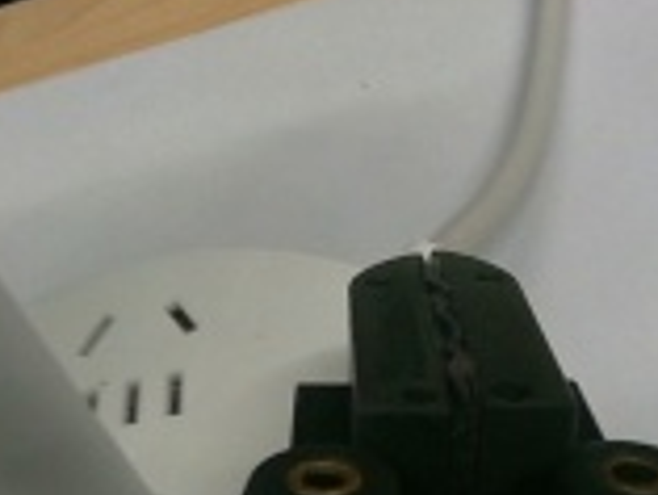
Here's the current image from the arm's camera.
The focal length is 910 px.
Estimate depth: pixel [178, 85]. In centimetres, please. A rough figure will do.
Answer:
The camera is 24 cm from pixel [178, 85].
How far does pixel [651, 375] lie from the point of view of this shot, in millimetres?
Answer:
About 149 mm.
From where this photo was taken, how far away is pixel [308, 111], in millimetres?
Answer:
That's 223 mm.
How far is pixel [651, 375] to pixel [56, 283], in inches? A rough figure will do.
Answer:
5 in
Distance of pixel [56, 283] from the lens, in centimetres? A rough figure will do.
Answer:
Its depth is about 20 cm.
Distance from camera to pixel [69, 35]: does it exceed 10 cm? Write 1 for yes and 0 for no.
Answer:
1
